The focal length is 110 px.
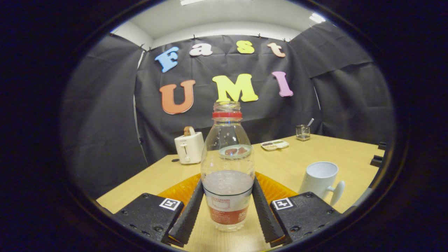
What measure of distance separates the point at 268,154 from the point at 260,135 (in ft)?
1.310

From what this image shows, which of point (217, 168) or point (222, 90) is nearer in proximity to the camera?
point (217, 168)

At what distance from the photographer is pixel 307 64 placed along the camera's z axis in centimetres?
86.3

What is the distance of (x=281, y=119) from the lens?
88.7 centimetres

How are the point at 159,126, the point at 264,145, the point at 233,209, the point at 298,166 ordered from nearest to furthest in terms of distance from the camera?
1. the point at 233,209
2. the point at 298,166
3. the point at 264,145
4. the point at 159,126

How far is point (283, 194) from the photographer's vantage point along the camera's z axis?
0.265 feet

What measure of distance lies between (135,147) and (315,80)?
189.1 cm

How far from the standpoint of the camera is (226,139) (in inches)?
4.05

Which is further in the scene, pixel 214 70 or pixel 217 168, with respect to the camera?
pixel 214 70

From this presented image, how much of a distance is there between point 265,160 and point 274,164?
0.058 meters

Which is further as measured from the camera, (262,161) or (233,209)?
(262,161)

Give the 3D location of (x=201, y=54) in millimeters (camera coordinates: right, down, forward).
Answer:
(-253, -844, 852)

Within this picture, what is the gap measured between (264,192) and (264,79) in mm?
1035

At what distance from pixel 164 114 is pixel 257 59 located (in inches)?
41.27

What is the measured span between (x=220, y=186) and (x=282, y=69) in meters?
1.243

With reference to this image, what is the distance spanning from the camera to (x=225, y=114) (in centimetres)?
10.4

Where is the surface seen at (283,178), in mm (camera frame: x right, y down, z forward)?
(155, 151, 267)

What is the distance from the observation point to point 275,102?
0.880m

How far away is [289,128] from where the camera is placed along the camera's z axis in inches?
35.33

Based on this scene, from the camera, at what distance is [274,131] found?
879 millimetres

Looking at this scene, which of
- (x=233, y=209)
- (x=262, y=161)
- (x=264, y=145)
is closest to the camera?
(x=233, y=209)

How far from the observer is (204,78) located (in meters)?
0.853

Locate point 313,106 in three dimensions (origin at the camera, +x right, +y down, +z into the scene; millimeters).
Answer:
(884, -281, 906)
